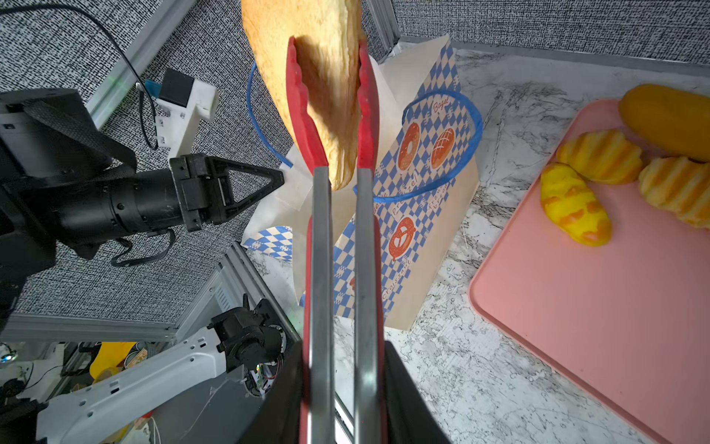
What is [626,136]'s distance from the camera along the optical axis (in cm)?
36.7

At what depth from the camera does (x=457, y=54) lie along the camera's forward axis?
1.920 feet

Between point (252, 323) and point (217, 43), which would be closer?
point (252, 323)

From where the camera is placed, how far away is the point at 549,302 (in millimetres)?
343

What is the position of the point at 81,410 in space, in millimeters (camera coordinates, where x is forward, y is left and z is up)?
(293, 310, -219)

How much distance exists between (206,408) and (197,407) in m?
0.03

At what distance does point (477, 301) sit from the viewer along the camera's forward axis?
38.4 cm

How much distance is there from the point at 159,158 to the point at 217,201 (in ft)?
1.25

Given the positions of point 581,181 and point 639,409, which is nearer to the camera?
point 639,409

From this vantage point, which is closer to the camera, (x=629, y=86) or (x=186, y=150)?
(x=186, y=150)

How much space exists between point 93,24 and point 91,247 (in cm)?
38.0

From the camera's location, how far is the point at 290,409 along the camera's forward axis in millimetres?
64

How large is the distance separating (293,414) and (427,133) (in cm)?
27.2

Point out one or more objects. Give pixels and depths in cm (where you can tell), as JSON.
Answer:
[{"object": "pink tray", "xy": [575, 308], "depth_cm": 32.9}, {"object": "long loaf", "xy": [668, 115]}, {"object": "large pale triangular sandwich", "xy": [326, 58], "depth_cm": 11.7}]

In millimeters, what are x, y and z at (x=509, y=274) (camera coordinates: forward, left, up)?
(377, -251, -86)

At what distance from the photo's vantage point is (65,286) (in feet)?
1.68

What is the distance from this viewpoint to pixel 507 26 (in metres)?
0.53

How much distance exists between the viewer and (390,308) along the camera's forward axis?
0.34 m
